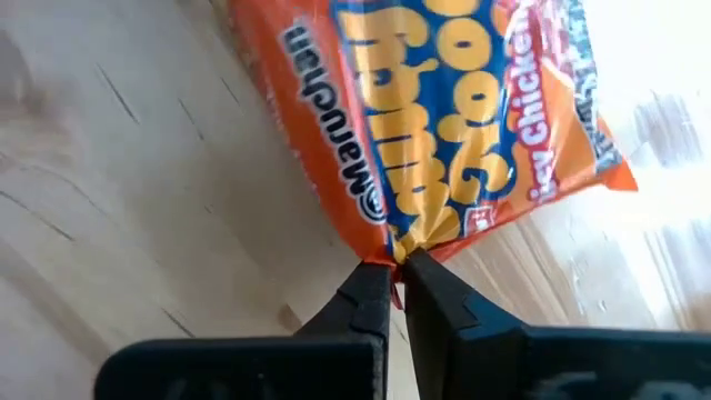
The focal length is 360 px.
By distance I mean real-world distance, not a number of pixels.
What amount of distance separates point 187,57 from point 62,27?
0.03 metres

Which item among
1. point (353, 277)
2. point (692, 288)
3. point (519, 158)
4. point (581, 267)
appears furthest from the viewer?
point (692, 288)

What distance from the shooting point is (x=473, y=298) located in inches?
2.84

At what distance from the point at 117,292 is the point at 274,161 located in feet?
0.19

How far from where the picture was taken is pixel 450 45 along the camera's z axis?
96 mm

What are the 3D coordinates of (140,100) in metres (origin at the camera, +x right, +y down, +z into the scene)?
(-0.063, -0.029, 0.102)

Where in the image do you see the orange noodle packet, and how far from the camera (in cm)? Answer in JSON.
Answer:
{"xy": [446, 145], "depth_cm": 10.0}

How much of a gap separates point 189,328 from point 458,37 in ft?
0.37

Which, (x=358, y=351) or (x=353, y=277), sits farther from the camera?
(x=353, y=277)

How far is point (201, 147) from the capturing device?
10.8cm

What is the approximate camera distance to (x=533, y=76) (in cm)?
10.2

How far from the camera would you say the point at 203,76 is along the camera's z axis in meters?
0.11

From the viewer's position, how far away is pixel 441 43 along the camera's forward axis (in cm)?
9.5

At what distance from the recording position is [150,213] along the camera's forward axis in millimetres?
104

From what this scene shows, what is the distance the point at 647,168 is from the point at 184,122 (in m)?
0.20

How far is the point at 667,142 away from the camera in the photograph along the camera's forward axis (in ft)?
0.59

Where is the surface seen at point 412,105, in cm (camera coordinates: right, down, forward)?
(1.4, -2.5, 9.6)

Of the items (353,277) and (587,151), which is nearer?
(353,277)
